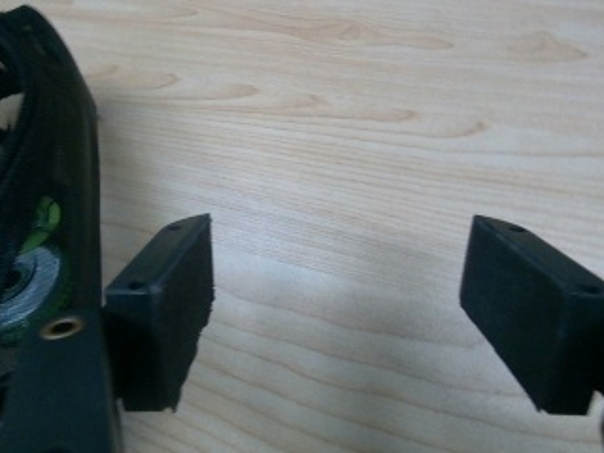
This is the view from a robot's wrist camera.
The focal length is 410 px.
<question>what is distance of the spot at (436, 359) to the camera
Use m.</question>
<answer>0.146 m</answer>
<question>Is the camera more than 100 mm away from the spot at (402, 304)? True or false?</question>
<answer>True</answer>
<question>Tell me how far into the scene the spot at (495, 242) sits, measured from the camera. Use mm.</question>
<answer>90 mm</answer>
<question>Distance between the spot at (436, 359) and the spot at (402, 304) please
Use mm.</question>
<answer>23 mm</answer>
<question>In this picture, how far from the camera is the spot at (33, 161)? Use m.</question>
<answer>0.114 m</answer>
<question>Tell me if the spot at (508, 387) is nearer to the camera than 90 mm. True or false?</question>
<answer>False</answer>
